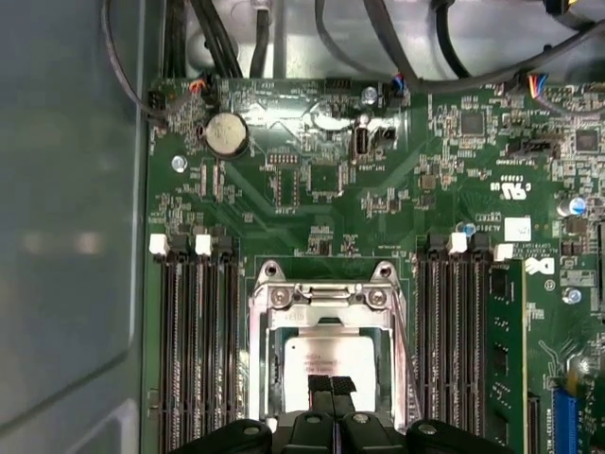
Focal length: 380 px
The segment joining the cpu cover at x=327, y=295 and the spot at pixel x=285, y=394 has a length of 2.0 inches.
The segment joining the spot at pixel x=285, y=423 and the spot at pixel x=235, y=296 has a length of 3.2 inches.
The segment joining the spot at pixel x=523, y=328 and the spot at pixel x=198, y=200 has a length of 6.1 inches.
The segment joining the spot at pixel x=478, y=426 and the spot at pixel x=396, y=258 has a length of 3.5 inches.
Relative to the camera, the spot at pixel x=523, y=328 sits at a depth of 5.9 inches.
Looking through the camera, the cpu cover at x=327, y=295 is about 7.0 inches away.
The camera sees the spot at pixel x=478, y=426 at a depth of 7.0 inches.
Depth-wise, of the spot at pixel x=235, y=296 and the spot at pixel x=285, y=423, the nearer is the spot at pixel x=285, y=423.
